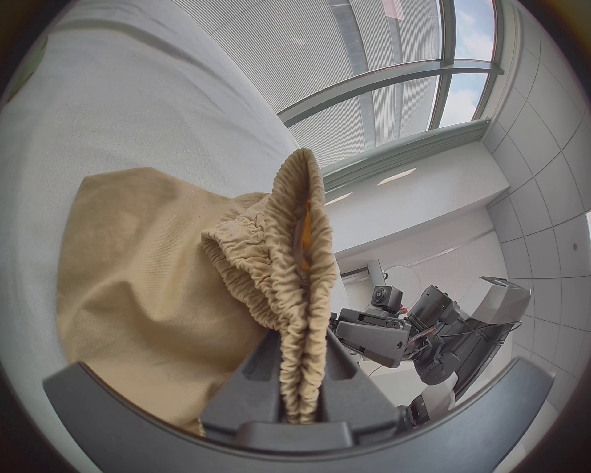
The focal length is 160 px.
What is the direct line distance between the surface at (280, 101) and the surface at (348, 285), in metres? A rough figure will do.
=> 2.52 m
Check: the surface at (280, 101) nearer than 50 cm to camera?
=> Nope
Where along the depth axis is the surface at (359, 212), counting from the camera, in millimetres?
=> 1897 mm
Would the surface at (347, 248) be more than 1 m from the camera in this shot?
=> Yep
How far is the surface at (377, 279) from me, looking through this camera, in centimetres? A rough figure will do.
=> 194 cm
